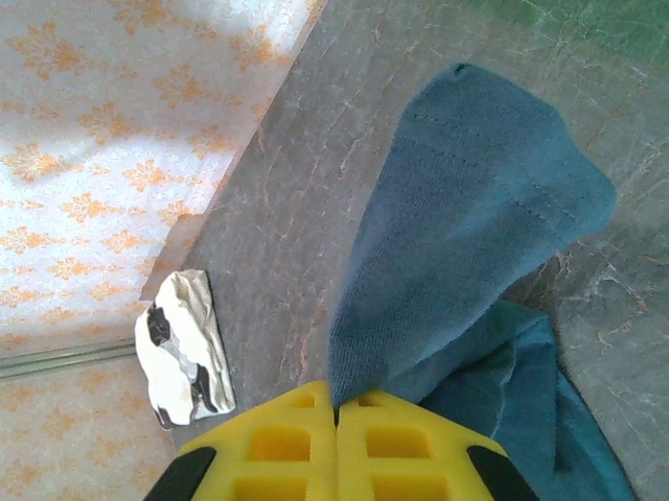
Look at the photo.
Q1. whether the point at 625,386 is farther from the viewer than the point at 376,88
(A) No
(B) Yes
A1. (A) No

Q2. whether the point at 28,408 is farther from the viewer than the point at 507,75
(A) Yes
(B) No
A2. (A) Yes

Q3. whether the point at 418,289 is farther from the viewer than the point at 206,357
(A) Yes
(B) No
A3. (B) No

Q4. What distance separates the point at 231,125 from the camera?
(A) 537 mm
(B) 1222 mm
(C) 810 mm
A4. (A) 537 mm

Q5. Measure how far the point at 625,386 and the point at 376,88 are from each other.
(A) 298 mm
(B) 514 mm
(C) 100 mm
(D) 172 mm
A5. (A) 298 mm

